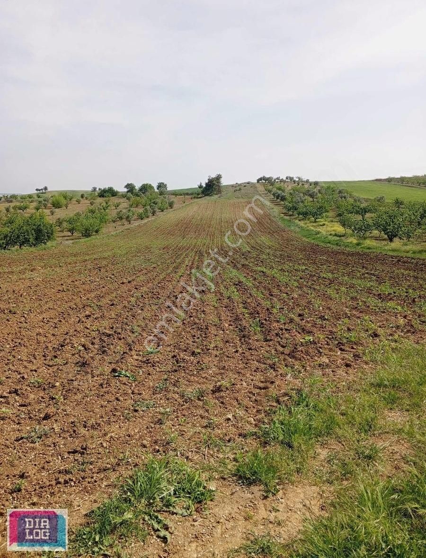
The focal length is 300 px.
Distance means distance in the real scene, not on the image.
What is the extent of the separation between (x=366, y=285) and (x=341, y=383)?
917cm

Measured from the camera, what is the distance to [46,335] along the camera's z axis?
921 centimetres

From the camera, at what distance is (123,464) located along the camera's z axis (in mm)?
4129

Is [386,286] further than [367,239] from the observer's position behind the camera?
No

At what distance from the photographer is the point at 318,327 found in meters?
9.20

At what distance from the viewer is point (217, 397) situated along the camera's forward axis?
571 cm

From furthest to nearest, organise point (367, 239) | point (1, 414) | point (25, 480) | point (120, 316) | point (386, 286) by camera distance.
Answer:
point (367, 239)
point (386, 286)
point (120, 316)
point (1, 414)
point (25, 480)

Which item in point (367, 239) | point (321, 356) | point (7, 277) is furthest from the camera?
point (367, 239)

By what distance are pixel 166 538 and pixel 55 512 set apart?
1415 mm

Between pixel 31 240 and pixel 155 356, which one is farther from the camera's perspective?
pixel 31 240

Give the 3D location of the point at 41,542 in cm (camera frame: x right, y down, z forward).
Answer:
(-184, 284, 322)

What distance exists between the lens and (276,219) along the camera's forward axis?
54.0 meters

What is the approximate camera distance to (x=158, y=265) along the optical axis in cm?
2147

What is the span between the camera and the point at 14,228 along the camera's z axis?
114 feet

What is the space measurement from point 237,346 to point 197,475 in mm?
4382

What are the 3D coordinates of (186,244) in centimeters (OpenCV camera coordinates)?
(-297, -381, 3319)

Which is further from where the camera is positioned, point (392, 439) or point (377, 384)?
point (377, 384)

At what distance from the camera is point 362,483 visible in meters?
3.46

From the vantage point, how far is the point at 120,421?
511 centimetres

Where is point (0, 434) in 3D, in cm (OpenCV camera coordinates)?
(-347, 255, 488)

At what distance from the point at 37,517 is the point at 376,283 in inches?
574

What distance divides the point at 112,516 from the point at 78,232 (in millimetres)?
49675

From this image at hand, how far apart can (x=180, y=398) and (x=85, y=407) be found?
1.76 m
